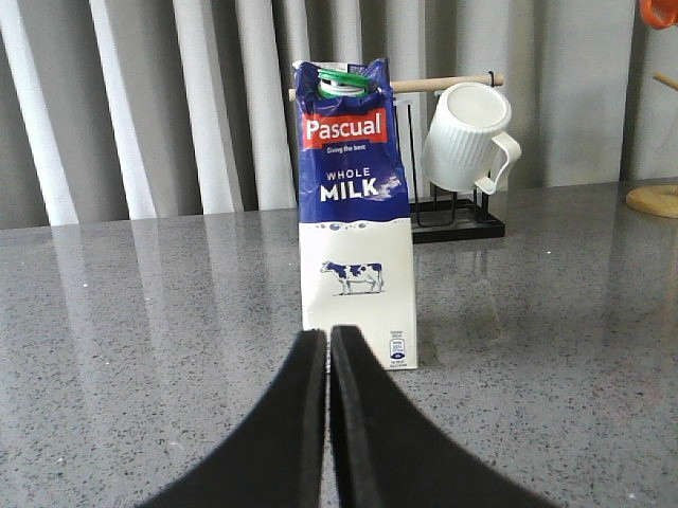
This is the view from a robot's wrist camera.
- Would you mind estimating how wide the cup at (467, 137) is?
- 0.096 metres.
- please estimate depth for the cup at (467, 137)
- 0.533 metres.
